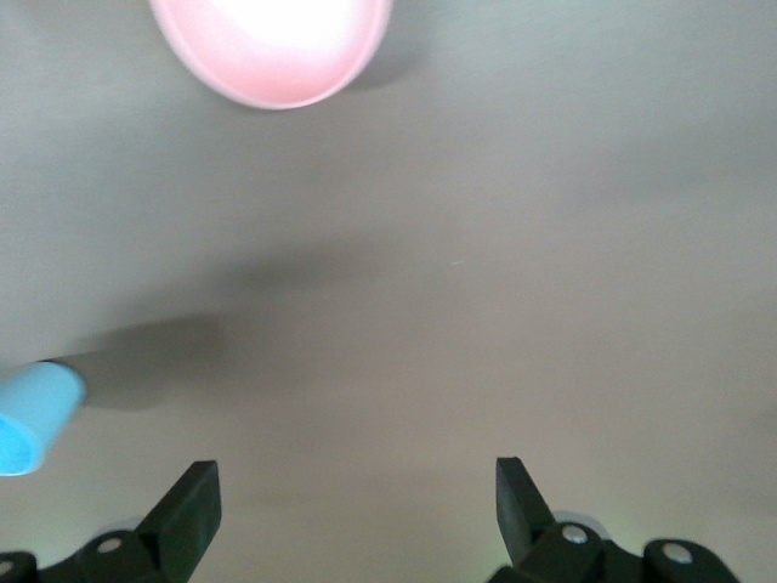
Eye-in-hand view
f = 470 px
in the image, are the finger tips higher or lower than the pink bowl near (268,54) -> lower
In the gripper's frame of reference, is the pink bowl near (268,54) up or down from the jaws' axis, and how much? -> up 20.1 cm
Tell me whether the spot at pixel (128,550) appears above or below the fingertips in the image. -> below
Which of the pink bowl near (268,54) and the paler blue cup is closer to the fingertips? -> pink bowl
